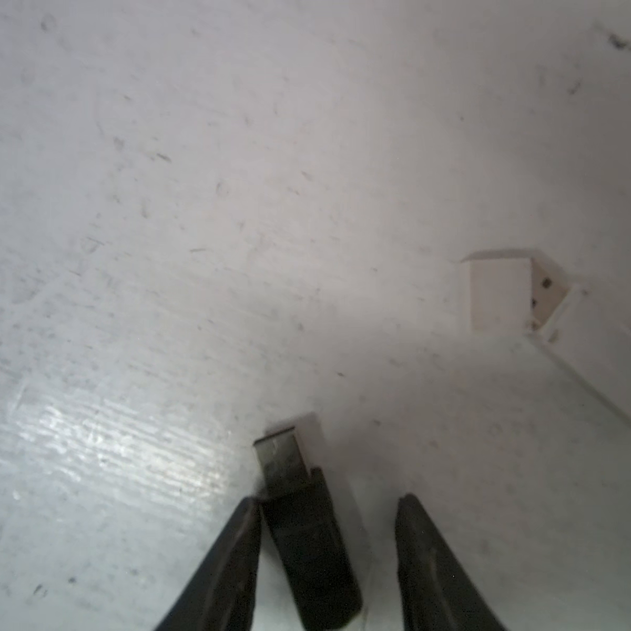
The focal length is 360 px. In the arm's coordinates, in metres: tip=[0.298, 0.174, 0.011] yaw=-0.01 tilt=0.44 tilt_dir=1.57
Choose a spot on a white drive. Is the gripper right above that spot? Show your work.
White drive: at (593, 345)
Going straight down, the gripper lands at: (330, 514)
Gap right in the image ≈ 0.067 m
Gap up in the image ≈ 0.044 m
Image right, in the arm's axes = (cos(yaw), sin(yaw)) = (cos(-0.01), sin(-0.01)) = (1.000, -0.010)
Image up, in the arm's axes = (-sin(yaw), cos(yaw)) = (0.010, 1.000)
Move = gap right · image right + gap up · image up = 0.067 · (1.000, -0.010) + 0.044 · (0.010, 1.000) = (0.067, 0.043) m
New position = tip + move = (0.298, 0.174) + (0.067, 0.043) = (0.365, 0.217) m
Length of the move = √(0.067² + 0.043²) = 0.080 m
Lined up (within 0.02 m)? 0.080 ≥ 0.02, so no
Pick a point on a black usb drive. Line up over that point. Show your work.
Black usb drive: at (312, 537)
Going straight down, the gripper lands at: (330, 514)
Gap right in the image ≈ -0.005 m
Gap up in the image ≈ -0.004 m
Image right, in the arm's axes = (cos(yaw), sin(yaw)) = (cos(-0.01), sin(-0.01)) = (1.000, -0.010)
Image up, in the arm's axes = (-sin(yaw), cos(yaw)) = (0.010, 1.000)
Move = gap right · image right + gap up · image up = -0.005 · (1.000, -0.010) + (-0.004) · (0.010, 1.000) = (-0.005, -0.004) m
New position = tip + move = (0.298, 0.174) + (-0.005, -0.004) = (0.293, 0.170) m
Length of the move = √((-0.005)² + (-0.004)²) = 0.006 m
Lined up before moving (within 0.02 m)? 0.006 < 0.02, so yes
